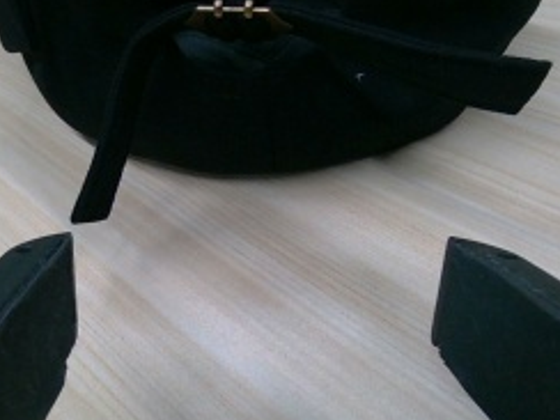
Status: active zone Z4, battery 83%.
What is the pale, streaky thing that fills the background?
A wood-grain surface

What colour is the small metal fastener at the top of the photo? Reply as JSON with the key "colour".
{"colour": "gold"}

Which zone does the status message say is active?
The active zone is Z4.

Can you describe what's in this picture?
A dark fabric item that looks like a hat, with two strap ends and a gold-coloured metal fastener, lies on a pale wood-grain surface, with two dark gripper fingers at the lower corners.

I want the one farther from the camera, the point at (118, 127) or the cap at (271, 53). Use a full sentence.
Between the point at (118, 127) and the cap at (271, 53), the object deeper in the scene is the cap at (271, 53).

